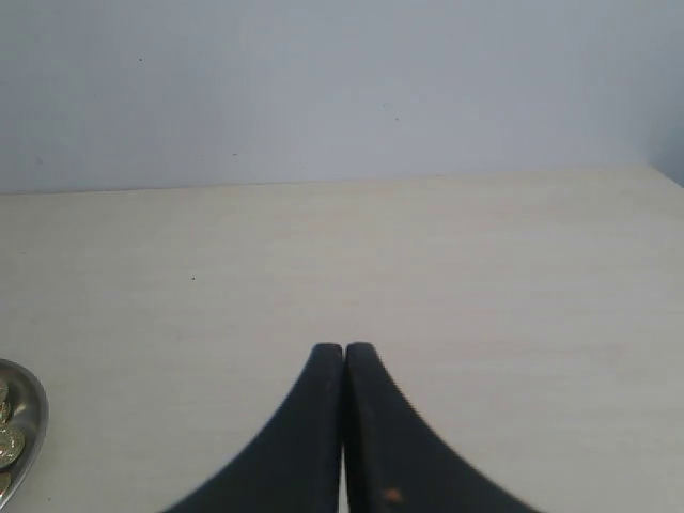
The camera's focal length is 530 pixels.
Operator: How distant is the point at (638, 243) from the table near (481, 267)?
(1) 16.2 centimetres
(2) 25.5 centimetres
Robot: (1) 16.2 centimetres
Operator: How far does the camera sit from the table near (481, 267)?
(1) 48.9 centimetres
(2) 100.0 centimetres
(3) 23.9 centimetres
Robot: (1) 48.9 centimetres
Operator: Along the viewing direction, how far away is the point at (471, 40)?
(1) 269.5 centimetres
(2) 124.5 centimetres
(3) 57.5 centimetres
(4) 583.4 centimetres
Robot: (3) 57.5 centimetres
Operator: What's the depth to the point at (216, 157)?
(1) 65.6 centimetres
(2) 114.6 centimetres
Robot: (1) 65.6 centimetres
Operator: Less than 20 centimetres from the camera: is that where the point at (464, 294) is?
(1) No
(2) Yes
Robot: (1) No
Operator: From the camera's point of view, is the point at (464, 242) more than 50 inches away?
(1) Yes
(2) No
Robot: (2) No
